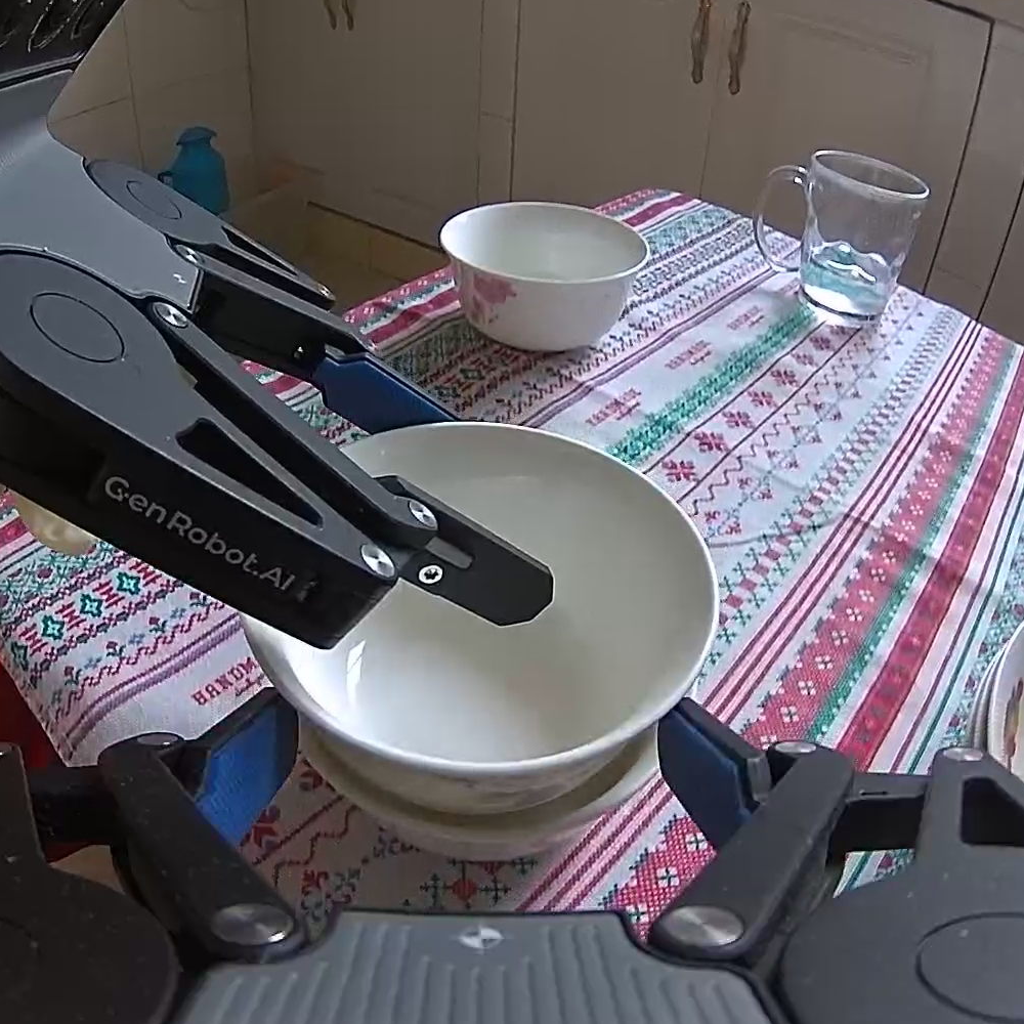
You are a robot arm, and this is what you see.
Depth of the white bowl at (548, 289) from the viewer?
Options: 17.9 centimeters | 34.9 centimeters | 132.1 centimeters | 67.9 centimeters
34.9 centimeters
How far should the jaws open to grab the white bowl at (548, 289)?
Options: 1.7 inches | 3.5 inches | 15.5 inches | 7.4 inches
3.5 inches
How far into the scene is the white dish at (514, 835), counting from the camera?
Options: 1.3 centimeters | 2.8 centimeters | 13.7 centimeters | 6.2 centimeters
13.7 centimeters
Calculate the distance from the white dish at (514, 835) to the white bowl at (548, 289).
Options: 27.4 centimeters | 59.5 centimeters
27.4 centimeters
